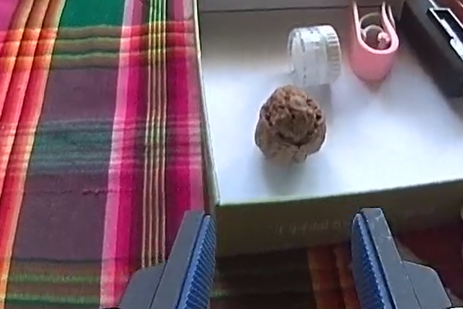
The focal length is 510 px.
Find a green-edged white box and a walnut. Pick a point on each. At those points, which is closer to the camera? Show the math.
Green-edged white box: at (405, 150), depth ≈ 21.7 cm
Walnut: at (291, 124), depth ≈ 18.7 cm
Compare the depths: 18.7 < 21.7
Answer: walnut
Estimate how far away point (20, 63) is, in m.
0.23
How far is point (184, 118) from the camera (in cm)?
22.1
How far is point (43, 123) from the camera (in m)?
0.21
